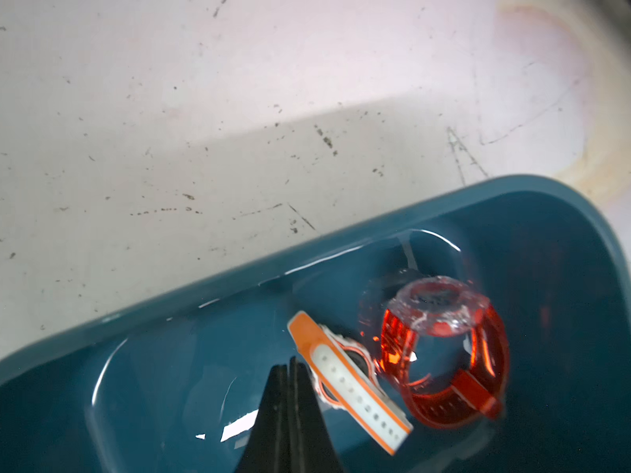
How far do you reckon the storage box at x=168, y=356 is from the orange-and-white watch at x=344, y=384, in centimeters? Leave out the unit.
8.6
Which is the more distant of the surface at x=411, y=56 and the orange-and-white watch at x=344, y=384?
surface at x=411, y=56
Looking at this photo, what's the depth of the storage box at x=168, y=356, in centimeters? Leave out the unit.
12.7
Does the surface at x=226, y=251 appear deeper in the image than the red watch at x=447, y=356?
no
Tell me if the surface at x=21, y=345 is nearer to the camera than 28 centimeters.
yes
